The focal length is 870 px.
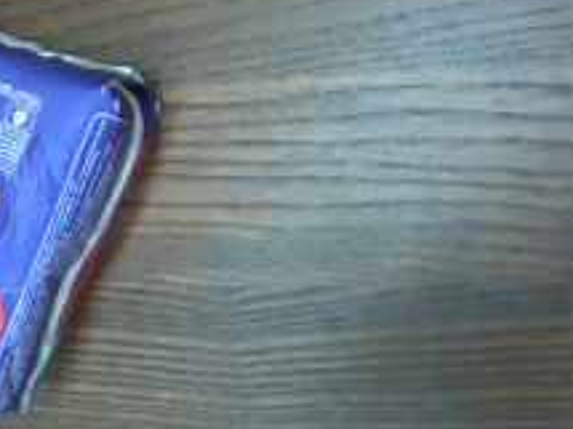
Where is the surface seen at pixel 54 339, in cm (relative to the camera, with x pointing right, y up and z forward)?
(-8.2, -4.5, 29.8)

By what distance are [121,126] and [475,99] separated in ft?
0.378

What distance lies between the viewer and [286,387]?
0.311 m

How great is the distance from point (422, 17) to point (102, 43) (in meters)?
0.114

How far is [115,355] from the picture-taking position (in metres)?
0.321

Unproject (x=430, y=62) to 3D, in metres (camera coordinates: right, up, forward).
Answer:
(0.046, 0.050, 0.300)

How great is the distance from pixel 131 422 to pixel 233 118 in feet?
0.389

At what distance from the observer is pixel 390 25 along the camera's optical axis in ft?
0.991

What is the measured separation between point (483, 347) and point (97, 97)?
5.85 inches

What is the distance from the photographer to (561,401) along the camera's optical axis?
0.297 m

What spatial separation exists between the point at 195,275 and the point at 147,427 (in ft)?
0.197

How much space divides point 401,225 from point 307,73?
60 millimetres

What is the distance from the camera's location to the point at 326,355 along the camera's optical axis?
1.013 feet

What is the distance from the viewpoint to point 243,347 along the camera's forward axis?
0.313 meters

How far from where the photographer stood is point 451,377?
302 mm

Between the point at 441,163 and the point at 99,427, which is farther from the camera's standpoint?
the point at 99,427

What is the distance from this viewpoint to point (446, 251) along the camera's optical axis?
0.989 feet

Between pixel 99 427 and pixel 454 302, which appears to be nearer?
pixel 454 302

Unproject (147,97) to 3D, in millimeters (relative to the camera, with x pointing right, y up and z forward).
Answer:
(-49, 42, 306)

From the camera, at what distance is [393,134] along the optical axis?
30.3 cm
